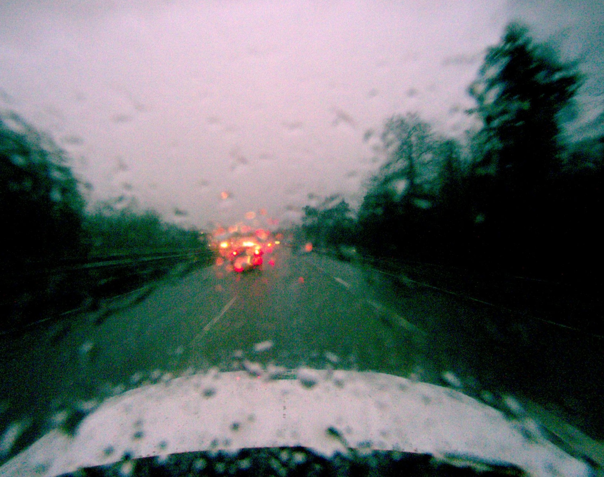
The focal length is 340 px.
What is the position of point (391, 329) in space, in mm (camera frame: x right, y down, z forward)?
(1615, 1629, 6243)

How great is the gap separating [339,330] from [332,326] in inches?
6.7

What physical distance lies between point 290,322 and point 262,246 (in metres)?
10.0

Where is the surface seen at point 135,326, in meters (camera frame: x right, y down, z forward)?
(-3.07, 1.61, 6.05)

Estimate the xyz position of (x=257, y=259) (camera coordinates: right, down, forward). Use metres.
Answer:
(-2.17, 1.03, 16.39)

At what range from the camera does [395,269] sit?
1961 cm

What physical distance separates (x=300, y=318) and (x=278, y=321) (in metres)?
0.42

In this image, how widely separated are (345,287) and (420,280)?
16.8 feet

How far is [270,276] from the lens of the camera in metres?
16.4

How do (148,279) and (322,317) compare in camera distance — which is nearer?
(322,317)

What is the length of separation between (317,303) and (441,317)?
9.37ft

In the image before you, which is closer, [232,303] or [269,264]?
[232,303]

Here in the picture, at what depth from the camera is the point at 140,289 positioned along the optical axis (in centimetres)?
1150

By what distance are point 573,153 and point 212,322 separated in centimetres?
1551

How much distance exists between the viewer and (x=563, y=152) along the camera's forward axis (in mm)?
13705

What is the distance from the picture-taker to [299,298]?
9260 mm

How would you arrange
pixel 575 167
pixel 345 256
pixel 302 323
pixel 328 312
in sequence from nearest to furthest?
pixel 302 323 < pixel 328 312 < pixel 575 167 < pixel 345 256

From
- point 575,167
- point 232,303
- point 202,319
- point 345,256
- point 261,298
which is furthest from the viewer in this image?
point 345,256

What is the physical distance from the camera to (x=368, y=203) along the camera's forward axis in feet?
133

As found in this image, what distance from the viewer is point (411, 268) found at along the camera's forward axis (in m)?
20.8

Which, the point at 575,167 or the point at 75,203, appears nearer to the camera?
the point at 575,167

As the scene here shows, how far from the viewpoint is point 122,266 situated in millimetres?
13130

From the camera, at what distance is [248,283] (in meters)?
16.2
